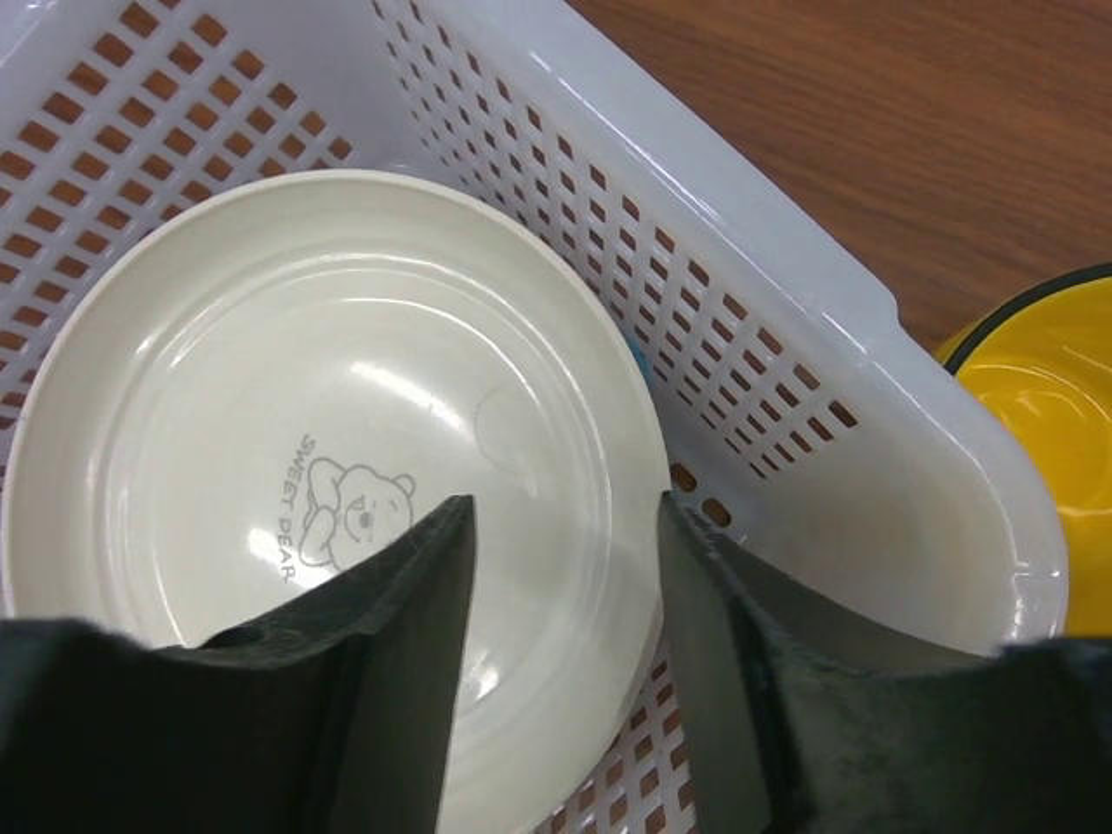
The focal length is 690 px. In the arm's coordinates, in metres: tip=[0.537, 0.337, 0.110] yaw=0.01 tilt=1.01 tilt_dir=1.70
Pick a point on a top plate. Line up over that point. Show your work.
Top plate: at (334, 351)
Going straight down, the gripper lands at: (593, 510)
Offset right in the picture ≈ -0.080 m
Offset up in the picture ≈ 0.048 m
Picture right, in the arm's axes = (cos(yaw), sin(yaw)) = (cos(0.01), sin(0.01)) = (1.000, 0.010)
Picture up, in the arm's axes = (-sin(yaw), cos(yaw)) = (-0.010, 1.000)
Move = offset right · picture right + offset up · picture up = -0.080 · (1.000, 0.010) + 0.048 · (-0.010, 1.000) = (-0.080, 0.047) m
Target = tip + move = (0.537, 0.337) + (-0.080, 0.047) = (0.457, 0.384) m
Distance to move = √((-0.080)² + 0.047²) = 0.093 m
Lined up already (within 0.02 m)? 0.093 ≥ 0.02, so no
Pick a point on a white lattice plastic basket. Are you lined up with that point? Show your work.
White lattice plastic basket: at (824, 442)
Going straight down, the gripper lands at: (593, 510)
Offset right in the picture ≈ 0.057 m
Offset up in the picture ≈ 0.014 m
Picture right, in the arm's axes = (cos(yaw), sin(yaw)) = (cos(0.01), sin(0.01)) = (1.000, 0.010)
Picture up, in the arm's axes = (-sin(yaw), cos(yaw)) = (-0.010, 1.000)
Move = offset right · picture right + offset up · picture up = 0.057 · (1.000, 0.010) + 0.014 · (-0.010, 1.000) = (0.057, 0.015) m
Target = tip + move = (0.537, 0.337) + (0.057, 0.015) = (0.594, 0.352) m
Distance to move = √(0.057² + 0.015²) = 0.059 m
Lined up (within 0.02 m)? 0.059 ≥ 0.02, so no
